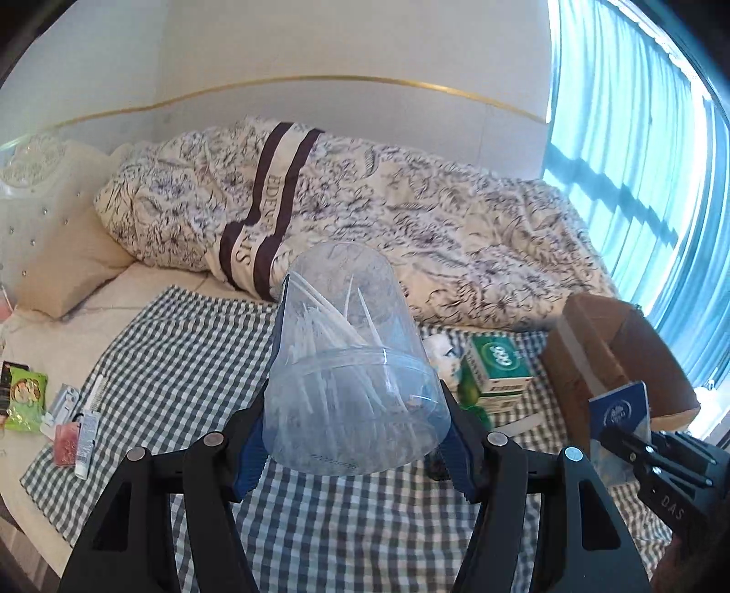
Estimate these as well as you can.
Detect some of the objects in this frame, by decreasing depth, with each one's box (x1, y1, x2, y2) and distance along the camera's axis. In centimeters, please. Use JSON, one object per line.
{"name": "floral blanket", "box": [95, 118, 616, 329], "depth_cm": 60.8}
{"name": "green and white box", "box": [459, 336, 532, 412], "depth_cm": 32.4}

